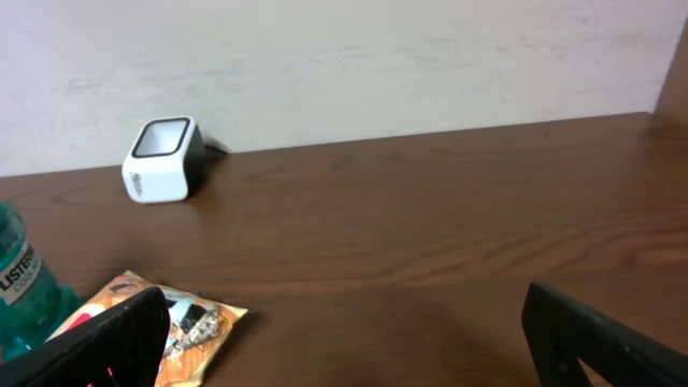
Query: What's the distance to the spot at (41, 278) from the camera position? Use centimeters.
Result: Close to 27.7 centimeters.
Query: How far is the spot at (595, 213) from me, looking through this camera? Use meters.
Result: 0.375 meters, roughly.
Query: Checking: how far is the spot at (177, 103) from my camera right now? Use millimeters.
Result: Somewhere near 566 millimeters.
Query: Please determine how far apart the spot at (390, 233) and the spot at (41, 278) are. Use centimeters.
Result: Straight line: 31.3 centimeters.
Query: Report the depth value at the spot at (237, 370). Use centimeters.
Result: The spot at (237, 370) sits about 26.1 centimeters away.
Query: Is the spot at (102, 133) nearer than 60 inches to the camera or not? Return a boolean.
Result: True
